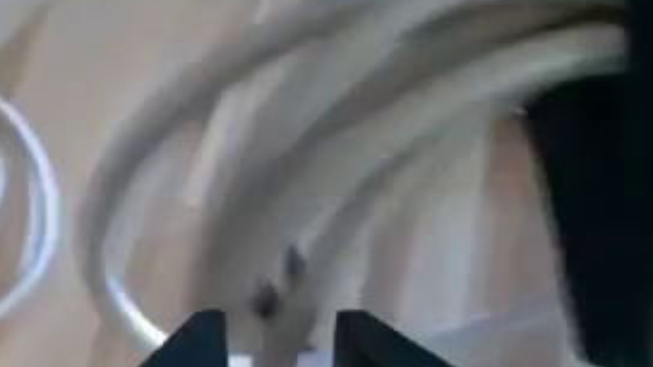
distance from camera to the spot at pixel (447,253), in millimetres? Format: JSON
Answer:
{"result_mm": 361}
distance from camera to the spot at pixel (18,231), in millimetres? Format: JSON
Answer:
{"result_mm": 323}
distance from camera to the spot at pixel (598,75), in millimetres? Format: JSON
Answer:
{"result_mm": 125}
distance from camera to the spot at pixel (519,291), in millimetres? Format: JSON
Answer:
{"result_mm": 357}
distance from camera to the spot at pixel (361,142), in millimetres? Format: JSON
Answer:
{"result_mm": 118}
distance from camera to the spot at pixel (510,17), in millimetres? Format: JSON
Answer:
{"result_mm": 119}
